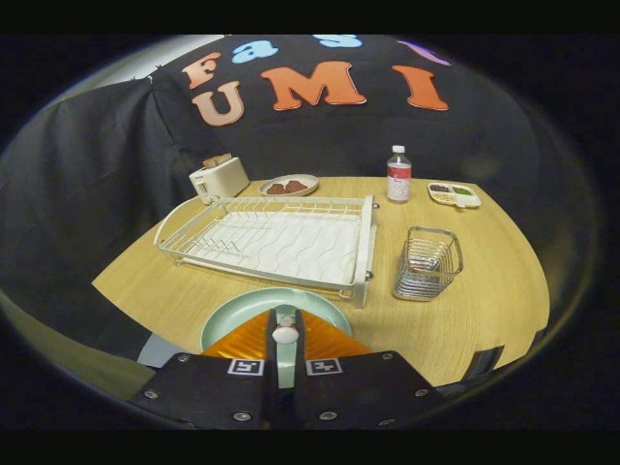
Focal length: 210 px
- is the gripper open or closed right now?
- it looks closed or nearly closed, with its orange fingers close together.
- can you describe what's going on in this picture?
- a gripper with orange fingers reaches over a light wooden table, right by a pale green plate. a white dish rack sits in the middle, with a toaster, a plate of brown food, a bottle, a divided tray and a metal wire basket around it. behind the table is a black curtain with colorful letters on it.
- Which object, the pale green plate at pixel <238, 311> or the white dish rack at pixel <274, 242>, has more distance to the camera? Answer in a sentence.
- The white dish rack is further.
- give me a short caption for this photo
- gripper at a table with a dish rack
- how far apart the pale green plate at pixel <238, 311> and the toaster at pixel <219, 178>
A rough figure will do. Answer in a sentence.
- They're about 55cm apart.
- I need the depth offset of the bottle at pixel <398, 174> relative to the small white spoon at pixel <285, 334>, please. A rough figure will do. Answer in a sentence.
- It's 37cm farther away.
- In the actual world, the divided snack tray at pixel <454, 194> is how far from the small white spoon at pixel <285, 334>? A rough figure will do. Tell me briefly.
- Roughly 63cm.
